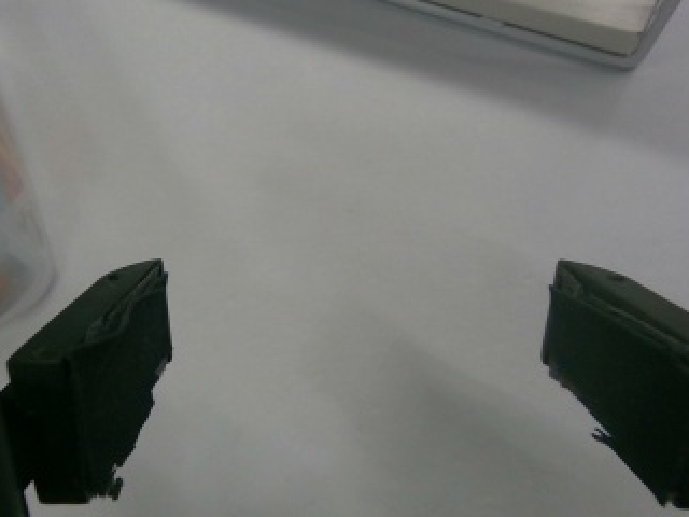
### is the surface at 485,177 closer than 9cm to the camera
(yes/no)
No

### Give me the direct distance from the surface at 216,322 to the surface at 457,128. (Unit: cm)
11.9

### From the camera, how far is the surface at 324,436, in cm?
13.5

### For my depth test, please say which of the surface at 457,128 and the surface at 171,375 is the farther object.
surface at 457,128

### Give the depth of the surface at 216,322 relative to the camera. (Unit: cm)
15.2

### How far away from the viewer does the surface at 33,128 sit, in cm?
19.6

